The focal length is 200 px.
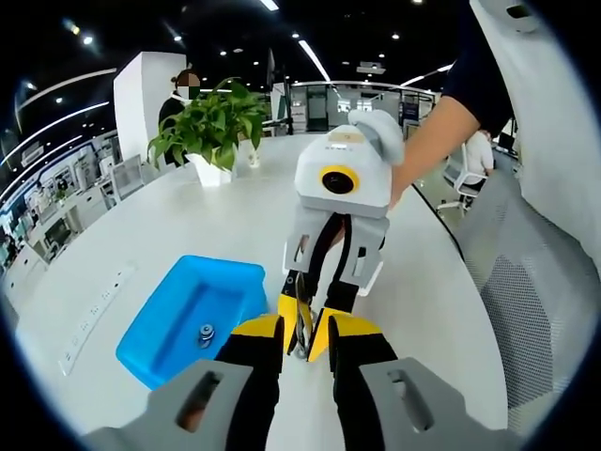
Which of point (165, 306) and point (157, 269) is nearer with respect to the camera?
point (165, 306)

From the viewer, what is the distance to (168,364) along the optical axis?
139 millimetres

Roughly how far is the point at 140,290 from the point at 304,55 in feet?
17.632

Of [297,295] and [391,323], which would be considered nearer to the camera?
[297,295]

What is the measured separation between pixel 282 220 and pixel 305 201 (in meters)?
0.223

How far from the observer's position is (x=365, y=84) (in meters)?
4.567

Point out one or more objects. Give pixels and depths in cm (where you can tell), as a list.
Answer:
- mesh chair [525, 310]
- white power strip [95, 314]
- container [169, 320]: 17.9 cm
- potted plant [212, 132]: 45.5 cm

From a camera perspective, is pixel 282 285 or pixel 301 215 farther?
pixel 282 285

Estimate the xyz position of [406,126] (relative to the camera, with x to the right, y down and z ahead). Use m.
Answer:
(2.952, -2.921, 4.717)

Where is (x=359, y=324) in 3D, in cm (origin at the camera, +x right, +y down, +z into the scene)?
(2.7, 4.9, 8.9)

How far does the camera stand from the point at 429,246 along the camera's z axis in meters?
0.289

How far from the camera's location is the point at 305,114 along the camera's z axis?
5227mm

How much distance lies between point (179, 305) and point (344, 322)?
0.214m

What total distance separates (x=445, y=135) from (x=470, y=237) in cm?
19.0

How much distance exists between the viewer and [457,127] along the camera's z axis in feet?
0.607

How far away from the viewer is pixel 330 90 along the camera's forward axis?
15.804 ft

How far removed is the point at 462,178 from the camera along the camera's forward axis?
1362 mm

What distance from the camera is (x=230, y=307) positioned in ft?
0.708
